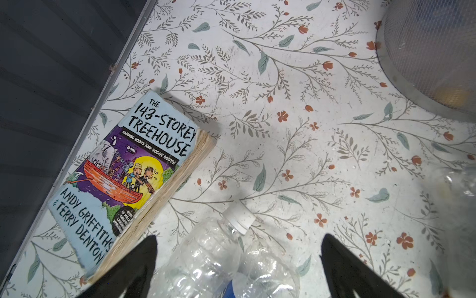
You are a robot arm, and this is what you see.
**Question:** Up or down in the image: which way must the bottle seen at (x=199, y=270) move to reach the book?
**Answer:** Up

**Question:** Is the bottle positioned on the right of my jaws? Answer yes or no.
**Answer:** No

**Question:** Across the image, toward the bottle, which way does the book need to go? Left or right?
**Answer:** Right

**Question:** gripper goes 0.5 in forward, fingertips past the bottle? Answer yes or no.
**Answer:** No

